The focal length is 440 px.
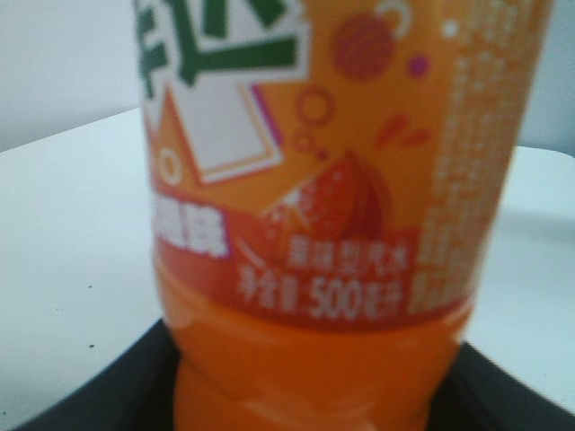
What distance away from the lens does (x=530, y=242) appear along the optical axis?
0.352 m

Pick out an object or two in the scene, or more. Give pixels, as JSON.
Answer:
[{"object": "label", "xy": [314, 225]}]

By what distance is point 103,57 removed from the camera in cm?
62.4

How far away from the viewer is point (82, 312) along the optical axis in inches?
10.41

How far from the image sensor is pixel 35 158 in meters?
0.452

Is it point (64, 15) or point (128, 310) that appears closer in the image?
point (128, 310)

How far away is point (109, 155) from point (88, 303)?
9.62 inches

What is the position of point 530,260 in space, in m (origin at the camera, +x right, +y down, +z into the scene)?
(0.178, 0.043, 0.331)

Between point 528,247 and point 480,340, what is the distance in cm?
12.9

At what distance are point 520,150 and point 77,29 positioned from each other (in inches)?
22.88

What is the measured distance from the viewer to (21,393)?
212 millimetres

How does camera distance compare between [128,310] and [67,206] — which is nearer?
[128,310]

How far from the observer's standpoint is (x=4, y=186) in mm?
392

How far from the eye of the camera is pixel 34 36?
0.540 meters

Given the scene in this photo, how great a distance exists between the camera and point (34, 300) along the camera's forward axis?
0.886ft

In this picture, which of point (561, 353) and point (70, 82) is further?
point (70, 82)

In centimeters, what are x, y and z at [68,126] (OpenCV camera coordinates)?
(-30.7, -10.7, 61.5)

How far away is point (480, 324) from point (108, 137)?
448 millimetres
